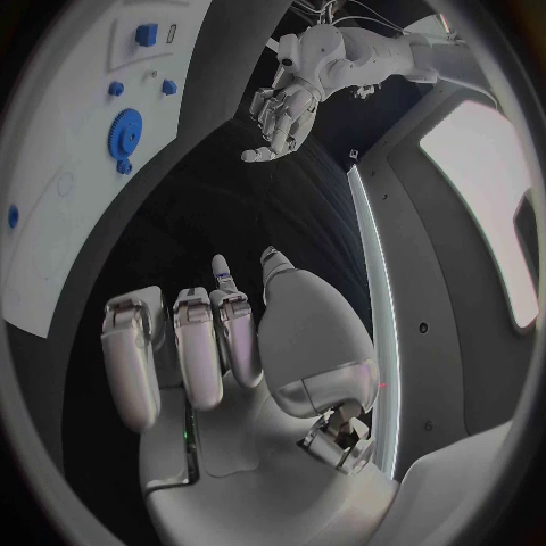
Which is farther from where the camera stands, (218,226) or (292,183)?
(292,183)

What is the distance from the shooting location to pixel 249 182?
0.90 m

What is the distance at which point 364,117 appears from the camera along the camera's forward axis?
1.93 m

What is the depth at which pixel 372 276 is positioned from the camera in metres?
1.46

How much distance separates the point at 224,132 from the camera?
920 mm

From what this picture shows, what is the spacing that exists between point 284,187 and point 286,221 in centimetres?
29.5

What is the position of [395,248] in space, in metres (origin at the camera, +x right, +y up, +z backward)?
(1.354, 0.208, -1.316)

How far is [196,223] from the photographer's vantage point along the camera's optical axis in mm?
617

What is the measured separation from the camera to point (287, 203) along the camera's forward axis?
1060mm

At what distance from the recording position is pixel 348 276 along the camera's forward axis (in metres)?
1.26

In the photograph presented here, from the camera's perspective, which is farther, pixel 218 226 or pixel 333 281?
pixel 333 281

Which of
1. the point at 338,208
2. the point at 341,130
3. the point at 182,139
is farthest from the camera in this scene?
the point at 341,130

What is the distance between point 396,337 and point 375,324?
0.769 feet

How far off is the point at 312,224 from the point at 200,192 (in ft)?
2.75

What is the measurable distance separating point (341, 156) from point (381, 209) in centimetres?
147.5

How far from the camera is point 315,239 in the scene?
1.13 metres

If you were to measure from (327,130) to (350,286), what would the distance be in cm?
244.7

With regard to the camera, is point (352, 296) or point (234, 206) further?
point (352, 296)

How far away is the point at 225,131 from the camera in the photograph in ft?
3.06

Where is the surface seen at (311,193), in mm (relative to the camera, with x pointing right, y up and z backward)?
(393, 598, -1352)

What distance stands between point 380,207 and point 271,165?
1.60 m

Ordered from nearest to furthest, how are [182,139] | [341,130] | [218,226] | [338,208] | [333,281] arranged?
[182,139] → [218,226] → [333,281] → [338,208] → [341,130]

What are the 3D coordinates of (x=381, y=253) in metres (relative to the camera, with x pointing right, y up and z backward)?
(1.270, 0.178, -1.460)
